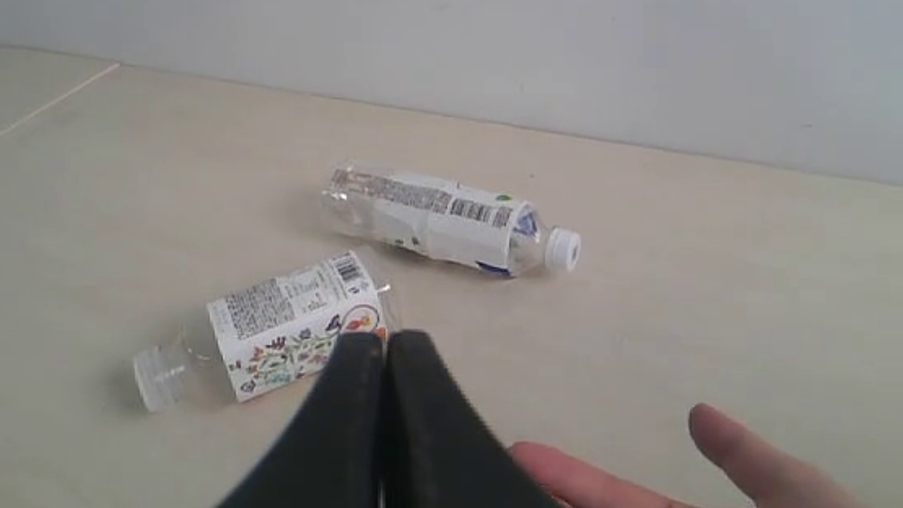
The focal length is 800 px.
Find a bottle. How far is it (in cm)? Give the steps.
Location: (431, 215)
Endpoints: (323, 190), (580, 253)
Apparent span = sqrt((580 - 323)**2 + (253 - 190)**2) = 265 px
Real span ~ 21.8 cm
Distance = focal length * real span / apparent span = 800 * 21.8 / 265 = 65.8 cm
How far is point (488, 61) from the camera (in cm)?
77.8
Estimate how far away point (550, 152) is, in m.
0.755
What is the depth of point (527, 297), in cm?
60.0
